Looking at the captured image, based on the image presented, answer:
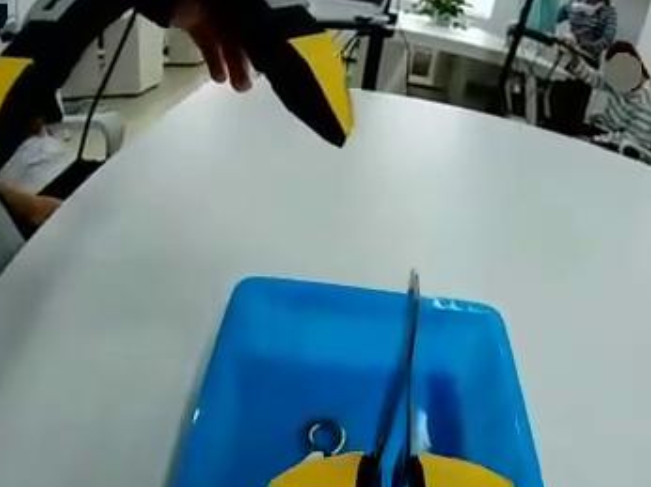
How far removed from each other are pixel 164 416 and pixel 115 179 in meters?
0.26

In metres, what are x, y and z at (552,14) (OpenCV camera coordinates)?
(0.917, -1.033, 1.309)

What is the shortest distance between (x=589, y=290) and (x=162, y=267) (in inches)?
12.82

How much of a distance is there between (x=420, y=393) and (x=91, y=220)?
28.5 centimetres

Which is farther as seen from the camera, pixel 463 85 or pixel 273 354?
pixel 463 85

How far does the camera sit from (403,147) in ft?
1.47

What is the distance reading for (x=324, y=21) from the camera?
63.3cm

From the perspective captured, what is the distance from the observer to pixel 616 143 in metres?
1.58

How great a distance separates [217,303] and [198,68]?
410.7cm

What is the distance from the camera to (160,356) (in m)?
0.20

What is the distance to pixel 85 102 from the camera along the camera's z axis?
2.91 meters

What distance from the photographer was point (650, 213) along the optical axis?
1.373 ft

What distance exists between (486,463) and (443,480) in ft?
0.24

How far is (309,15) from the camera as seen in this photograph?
0.15 meters

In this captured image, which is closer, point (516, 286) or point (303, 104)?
point (303, 104)

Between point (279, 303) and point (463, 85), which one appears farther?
point (463, 85)

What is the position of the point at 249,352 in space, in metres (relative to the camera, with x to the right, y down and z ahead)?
(-0.038, 0.052, 0.186)

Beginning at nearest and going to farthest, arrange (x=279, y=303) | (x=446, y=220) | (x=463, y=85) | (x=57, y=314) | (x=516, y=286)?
(x=279, y=303)
(x=57, y=314)
(x=516, y=286)
(x=446, y=220)
(x=463, y=85)

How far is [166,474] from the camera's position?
0.15 metres

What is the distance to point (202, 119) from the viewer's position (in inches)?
18.74

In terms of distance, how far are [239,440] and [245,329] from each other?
0.167ft

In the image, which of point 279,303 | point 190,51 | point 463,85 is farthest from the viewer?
point 190,51

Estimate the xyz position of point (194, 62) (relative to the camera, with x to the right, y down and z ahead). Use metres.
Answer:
(-1.420, -1.880, 3.714)
